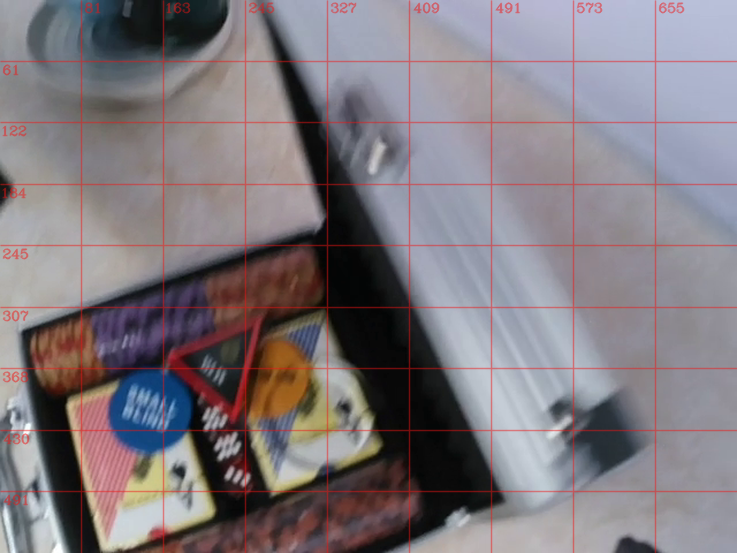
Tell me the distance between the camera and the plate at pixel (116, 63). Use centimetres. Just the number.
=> 46.3
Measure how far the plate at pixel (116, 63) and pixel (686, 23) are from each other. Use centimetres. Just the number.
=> 45.8
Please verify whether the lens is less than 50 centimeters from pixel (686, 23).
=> Yes.
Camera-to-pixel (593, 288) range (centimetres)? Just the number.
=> 41.8
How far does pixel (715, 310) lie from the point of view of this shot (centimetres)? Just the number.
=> 42.1
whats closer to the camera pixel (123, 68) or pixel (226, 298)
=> pixel (226, 298)
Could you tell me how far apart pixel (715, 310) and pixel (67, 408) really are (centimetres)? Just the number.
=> 46.5
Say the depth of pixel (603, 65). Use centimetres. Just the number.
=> 45.8
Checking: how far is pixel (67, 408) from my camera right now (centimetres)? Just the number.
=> 31.8
